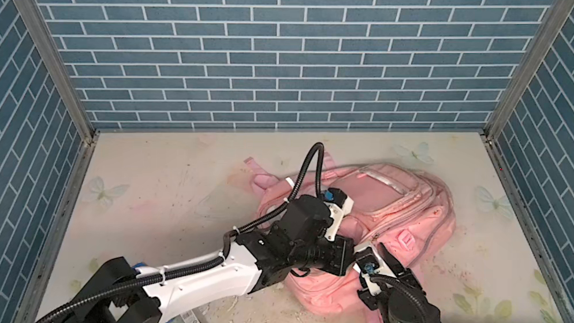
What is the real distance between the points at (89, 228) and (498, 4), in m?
1.102
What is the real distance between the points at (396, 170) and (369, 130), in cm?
35.9
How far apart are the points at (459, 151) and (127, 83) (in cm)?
94.8
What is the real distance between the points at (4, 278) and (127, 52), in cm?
58.3
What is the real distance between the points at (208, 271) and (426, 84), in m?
0.861
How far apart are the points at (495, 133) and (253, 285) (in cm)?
97.9
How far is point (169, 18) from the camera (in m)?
0.997
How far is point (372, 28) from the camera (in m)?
1.019
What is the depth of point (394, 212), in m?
0.832
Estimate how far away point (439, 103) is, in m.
1.213
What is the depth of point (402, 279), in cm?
72.6
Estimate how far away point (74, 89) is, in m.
1.139
